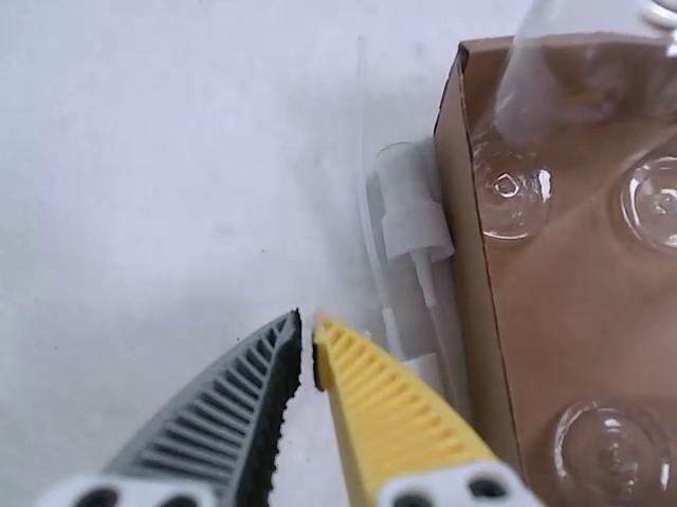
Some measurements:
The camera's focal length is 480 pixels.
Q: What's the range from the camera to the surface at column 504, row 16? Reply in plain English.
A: The surface at column 504, row 16 sits 0.206 metres from the camera.
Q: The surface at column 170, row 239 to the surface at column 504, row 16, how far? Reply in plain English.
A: Between the surface at column 170, row 239 and the surface at column 504, row 16, the distance is 0.167 metres.
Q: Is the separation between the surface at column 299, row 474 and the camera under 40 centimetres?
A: Yes
